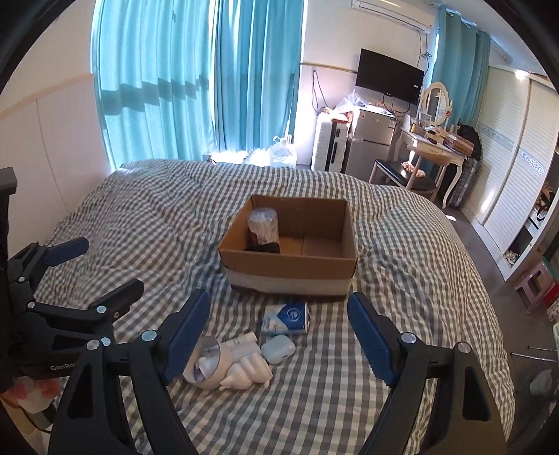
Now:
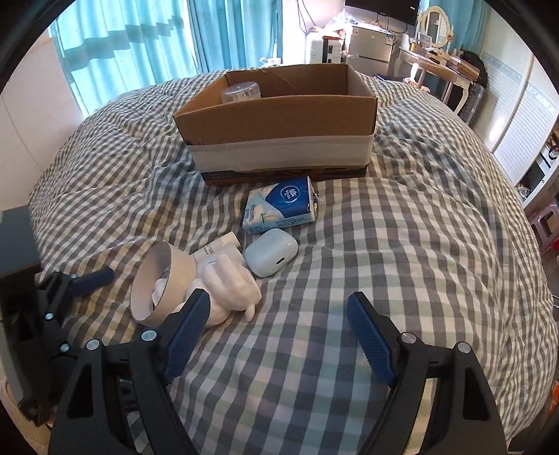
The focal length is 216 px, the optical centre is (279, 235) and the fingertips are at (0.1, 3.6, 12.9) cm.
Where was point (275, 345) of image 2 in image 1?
[282, 401]
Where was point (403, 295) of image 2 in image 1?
[348, 382]
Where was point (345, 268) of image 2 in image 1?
[320, 365]
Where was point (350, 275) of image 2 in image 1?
[322, 369]
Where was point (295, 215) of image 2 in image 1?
[295, 329]
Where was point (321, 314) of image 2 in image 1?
[306, 387]
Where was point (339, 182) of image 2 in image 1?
[326, 306]
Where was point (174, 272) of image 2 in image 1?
[222, 359]
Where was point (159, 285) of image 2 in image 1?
[204, 363]
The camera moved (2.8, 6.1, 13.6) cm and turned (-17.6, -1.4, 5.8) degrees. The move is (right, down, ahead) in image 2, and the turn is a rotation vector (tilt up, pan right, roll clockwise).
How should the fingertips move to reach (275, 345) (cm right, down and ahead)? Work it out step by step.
Same point in image 1: (282, 401)
Lens distortion: too large to triangulate
Depth by eye ≈ 12.1 cm
Right of the camera ≈ -0.2 cm
Down from the camera ≈ 6.8 cm
Offset = (right, down, depth) − fingertips = (-0.2, 6.8, 12.1) − (0.1, 3.6, 12.9) = (-0.3, 3.2, -0.8) cm
Between the fingers? no
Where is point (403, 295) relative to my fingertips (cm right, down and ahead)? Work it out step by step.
Same point in image 1: (348, 382)
Lens distortion: too large to triangulate
Depth by eye ≈ 11.4 cm
Right of the camera ≈ 7.7 cm
Down from the camera ≈ 3.7 cm
Offset = (right, down, depth) − fingertips = (7.7, 3.7, 11.4) − (0.1, 3.6, 12.9) = (7.6, 0.1, -1.5) cm
Between the fingers? no
